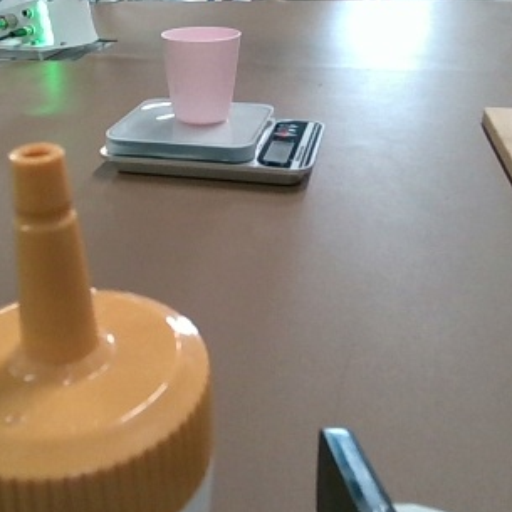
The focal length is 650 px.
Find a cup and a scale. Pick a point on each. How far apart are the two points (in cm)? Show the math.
Cup: pixel (198, 52), depth: about 59.4 cm
Scale: pixel (254, 148), depth: about 59.7 cm
Offset across the image: about 10.1 cm
Depth offset = 59.7 - 59.4 = 0.3 cm
Straight-line distance = sqrt(offset across the image^2 + depth offset^2) = sqrt(10.1^2 + 0.3^2) = 10.1 cm
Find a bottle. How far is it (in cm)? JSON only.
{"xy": [64, 405], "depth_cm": 10.3}
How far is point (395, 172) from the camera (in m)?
0.611
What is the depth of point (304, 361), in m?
0.362
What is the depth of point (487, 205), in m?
0.539
